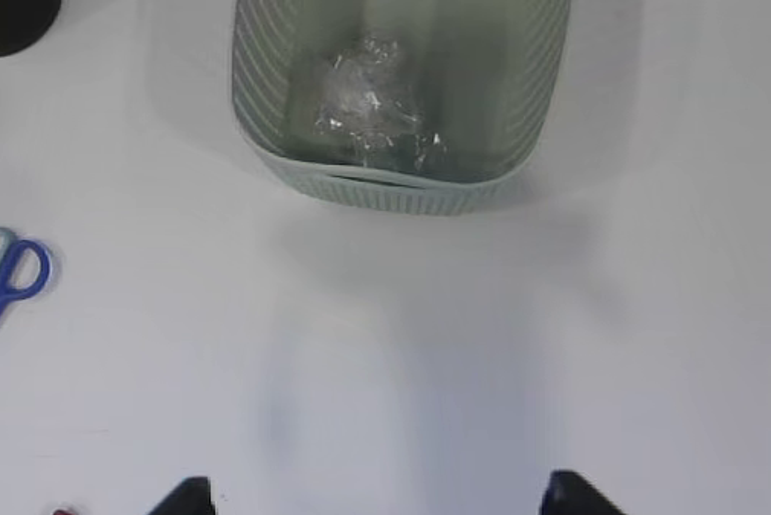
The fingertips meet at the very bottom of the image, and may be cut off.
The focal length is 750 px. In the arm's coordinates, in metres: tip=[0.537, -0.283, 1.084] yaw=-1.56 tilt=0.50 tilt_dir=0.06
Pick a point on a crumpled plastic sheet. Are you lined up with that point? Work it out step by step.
Crumpled plastic sheet: pixel (374, 104)
Spot straight below the gripper: (377, 420)
Error right in the image ≈ 0.000 m
Error up in the image ≈ 0.171 m
Image right, in the arm's axes = (cos(yaw), sin(yaw)) = (cos(-1.56), sin(-1.56)) = (0.011, -1.000)
Image up, in the arm's axes = (-sin(yaw), cos(yaw)) = (1.000, 0.011)
Move = error right × image right + error up × image up = 0.000 × (0.011, -1.000) + 0.171 × (1.000, 0.011) = (0.171, 0.002) m
Goal = tip + move = (0.537, -0.283) + (0.171, 0.002) = (0.708, -0.281) m
Distance to move = √(0.171² + 0.002²) = 0.171 m
Lined up (within 0.02 m)? 0.171 ≥ 0.02, so no
